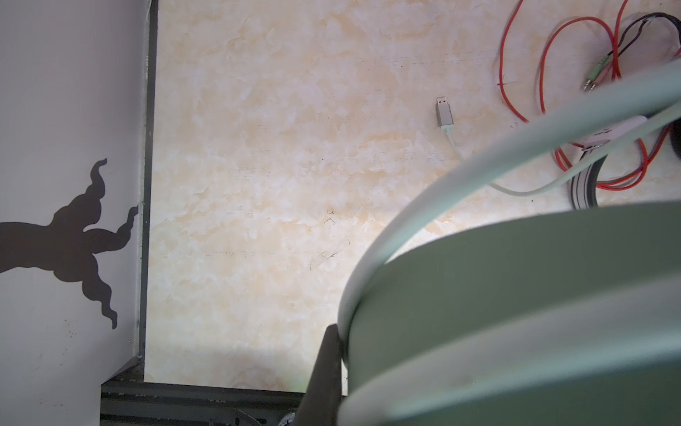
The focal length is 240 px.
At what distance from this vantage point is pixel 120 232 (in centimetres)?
41.1

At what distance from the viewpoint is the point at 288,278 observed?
1.180 ft

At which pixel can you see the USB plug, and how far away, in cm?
[443,111], 33.6 cm

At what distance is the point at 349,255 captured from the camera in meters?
0.350

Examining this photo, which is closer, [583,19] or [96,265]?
[583,19]

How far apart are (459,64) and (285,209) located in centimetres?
32.2

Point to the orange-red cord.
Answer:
(500, 65)

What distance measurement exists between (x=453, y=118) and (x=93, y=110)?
1.766 ft

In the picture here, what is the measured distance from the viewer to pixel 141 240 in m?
0.441

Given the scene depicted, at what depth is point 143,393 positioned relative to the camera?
381 mm

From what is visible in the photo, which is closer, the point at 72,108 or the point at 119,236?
the point at 72,108

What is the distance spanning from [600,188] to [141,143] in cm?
72.3

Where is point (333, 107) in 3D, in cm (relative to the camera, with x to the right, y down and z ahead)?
(-1.0, -14.8, 35.4)

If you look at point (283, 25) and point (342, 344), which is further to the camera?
point (283, 25)

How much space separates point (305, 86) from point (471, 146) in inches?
10.18

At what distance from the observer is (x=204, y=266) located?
14.72 inches

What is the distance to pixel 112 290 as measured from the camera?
1.319 feet

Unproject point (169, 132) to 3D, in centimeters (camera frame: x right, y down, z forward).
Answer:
(-27.2, -12.1, 38.2)

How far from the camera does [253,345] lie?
0.364 meters
